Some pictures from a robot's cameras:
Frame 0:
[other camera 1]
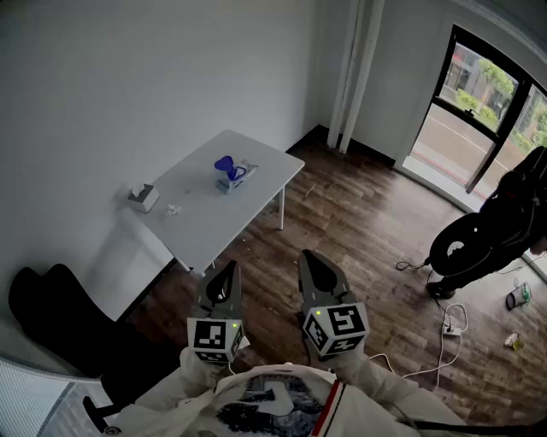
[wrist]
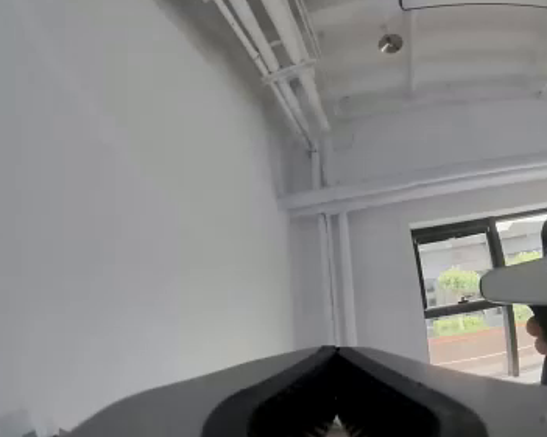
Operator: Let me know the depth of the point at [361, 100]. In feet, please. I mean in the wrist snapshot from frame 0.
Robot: approximately 8.1 ft
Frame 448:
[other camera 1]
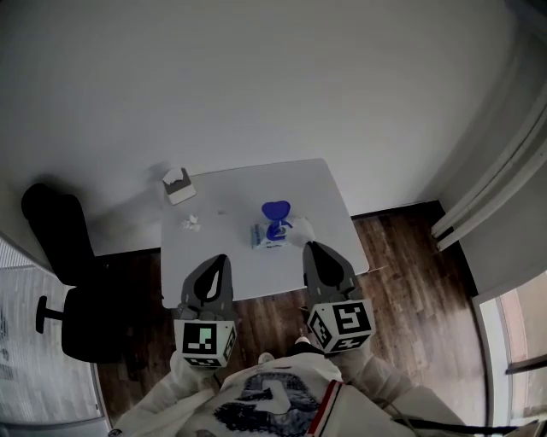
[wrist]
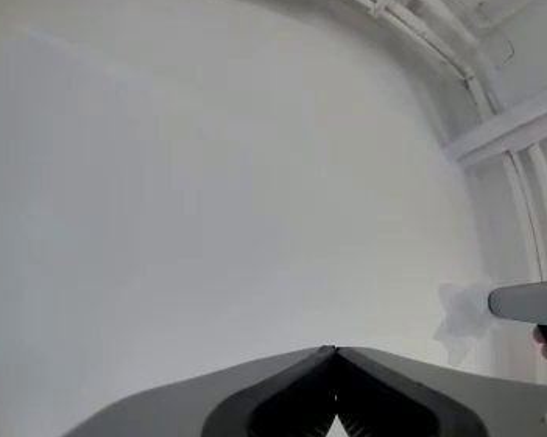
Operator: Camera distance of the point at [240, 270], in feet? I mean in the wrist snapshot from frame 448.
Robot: approximately 2.1 ft
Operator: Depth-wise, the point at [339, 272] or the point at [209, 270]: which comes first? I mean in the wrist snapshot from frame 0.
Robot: the point at [209, 270]
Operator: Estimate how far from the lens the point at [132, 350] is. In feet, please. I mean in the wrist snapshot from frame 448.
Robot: approximately 1.7 ft
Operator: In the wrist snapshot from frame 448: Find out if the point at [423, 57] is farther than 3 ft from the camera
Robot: yes
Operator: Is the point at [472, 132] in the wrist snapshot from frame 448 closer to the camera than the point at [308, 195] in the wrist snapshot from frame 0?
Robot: yes
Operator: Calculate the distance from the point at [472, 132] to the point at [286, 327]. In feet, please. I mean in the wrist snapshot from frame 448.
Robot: approximately 5.2 ft
